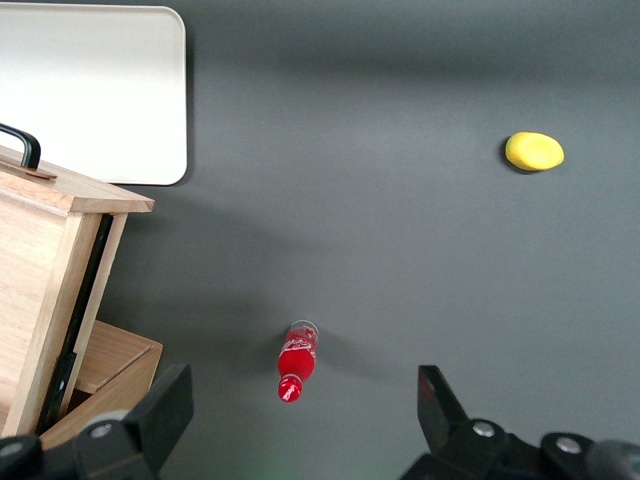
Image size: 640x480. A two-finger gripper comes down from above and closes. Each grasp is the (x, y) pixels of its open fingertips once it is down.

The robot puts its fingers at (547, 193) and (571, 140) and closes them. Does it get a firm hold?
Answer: No

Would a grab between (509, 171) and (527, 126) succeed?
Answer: Yes

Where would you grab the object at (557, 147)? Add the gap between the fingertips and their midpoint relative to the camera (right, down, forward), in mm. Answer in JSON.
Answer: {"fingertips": [[521, 175], [540, 131]], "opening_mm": 72, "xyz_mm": [317, -133, 589]}

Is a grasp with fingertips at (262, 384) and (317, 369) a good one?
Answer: Yes

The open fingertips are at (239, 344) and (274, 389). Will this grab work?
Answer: No

